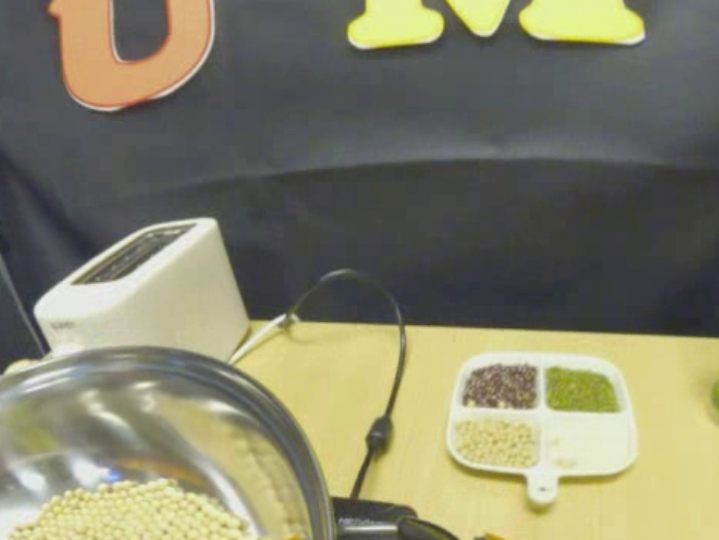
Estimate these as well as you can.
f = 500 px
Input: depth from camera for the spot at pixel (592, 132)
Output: 520 millimeters.
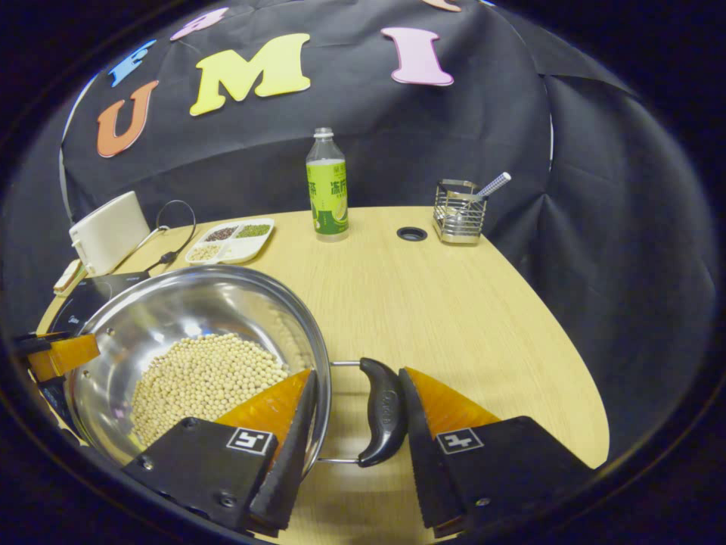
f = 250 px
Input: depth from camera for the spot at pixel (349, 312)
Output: 275 millimeters.
